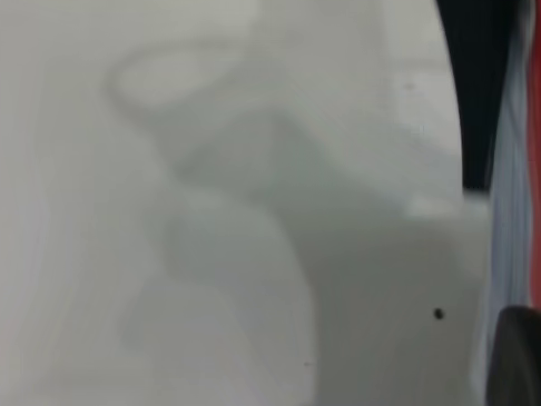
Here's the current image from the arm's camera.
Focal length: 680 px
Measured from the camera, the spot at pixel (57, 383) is 25.9 cm away.
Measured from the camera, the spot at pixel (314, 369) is 26.7 cm away.
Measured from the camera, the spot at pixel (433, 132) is 31.3 cm away.
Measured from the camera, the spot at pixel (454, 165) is 30.8 cm away.
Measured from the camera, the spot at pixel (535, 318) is 11.5 cm away.
